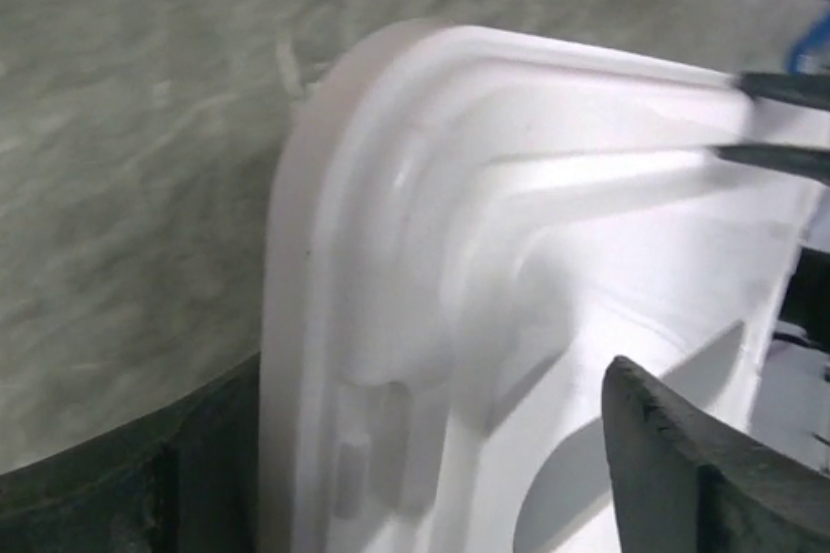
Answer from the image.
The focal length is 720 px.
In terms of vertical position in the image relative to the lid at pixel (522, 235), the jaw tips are further down.
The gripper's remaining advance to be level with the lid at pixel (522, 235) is 1 cm.
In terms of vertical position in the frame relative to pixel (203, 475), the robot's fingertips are further up.
